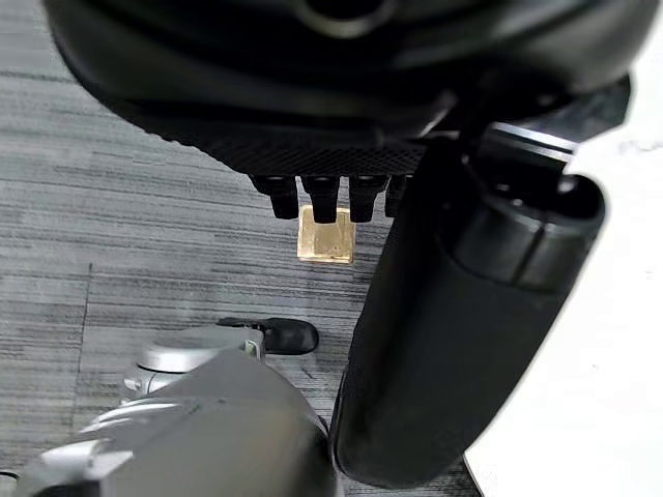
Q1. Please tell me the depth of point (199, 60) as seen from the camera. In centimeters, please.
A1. Its depth is about 4.9 centimeters.

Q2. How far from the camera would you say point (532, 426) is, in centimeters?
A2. Roughly 31.7 centimeters.

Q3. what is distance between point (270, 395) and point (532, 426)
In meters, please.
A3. roughly 0.277 meters

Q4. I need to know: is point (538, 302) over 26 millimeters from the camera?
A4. yes

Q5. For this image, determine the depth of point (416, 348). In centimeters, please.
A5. The depth is 6.1 centimeters.

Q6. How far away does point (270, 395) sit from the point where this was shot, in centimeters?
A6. Around 18.9 centimeters.

